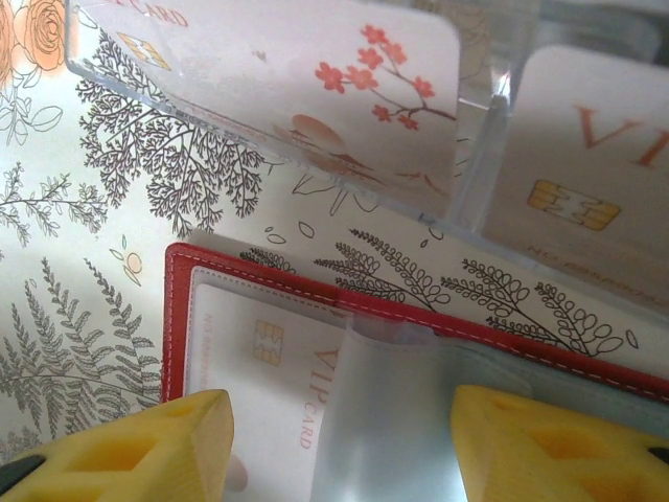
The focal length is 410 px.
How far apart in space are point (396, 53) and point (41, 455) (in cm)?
8.0

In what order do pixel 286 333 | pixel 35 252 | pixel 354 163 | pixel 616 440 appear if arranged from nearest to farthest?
pixel 616 440 < pixel 354 163 < pixel 286 333 < pixel 35 252

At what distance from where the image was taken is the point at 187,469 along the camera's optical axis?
6.8 cm

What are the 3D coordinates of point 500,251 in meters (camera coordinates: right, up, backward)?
(0.035, 0.000, -0.089)

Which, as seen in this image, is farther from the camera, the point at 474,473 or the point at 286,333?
the point at 286,333

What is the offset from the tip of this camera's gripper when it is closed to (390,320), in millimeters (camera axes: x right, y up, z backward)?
(12, 18, -7)

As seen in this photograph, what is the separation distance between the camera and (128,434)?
71 mm

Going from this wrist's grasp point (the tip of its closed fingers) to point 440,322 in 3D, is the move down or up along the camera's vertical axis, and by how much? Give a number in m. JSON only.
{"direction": "up", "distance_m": 0.019}

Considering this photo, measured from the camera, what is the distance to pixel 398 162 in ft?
0.246

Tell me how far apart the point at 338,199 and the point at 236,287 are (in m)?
0.041

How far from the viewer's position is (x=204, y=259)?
0.411 ft

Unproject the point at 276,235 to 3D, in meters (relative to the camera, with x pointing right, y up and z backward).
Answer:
(-0.017, 0.004, -0.114)

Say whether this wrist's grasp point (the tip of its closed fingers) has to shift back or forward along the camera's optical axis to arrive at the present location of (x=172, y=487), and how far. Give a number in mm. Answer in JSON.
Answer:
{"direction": "back", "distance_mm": 30}

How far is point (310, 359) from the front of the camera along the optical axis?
0.366 feet

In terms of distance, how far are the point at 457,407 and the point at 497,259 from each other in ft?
0.111

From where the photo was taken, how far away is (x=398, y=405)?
95mm

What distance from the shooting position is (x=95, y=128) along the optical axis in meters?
0.142

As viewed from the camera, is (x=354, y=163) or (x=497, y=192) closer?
(x=497, y=192)

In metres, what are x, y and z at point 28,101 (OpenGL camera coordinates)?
(-0.120, 0.058, -0.157)

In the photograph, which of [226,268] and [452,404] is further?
[226,268]

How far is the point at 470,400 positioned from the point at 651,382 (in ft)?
0.116

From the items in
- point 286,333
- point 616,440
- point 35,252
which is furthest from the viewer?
point 35,252

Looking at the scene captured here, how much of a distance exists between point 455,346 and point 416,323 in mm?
10

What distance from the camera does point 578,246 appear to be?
0.069 meters

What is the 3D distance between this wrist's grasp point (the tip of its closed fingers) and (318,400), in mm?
21

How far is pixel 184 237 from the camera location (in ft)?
0.427

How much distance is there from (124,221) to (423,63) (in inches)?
5.00
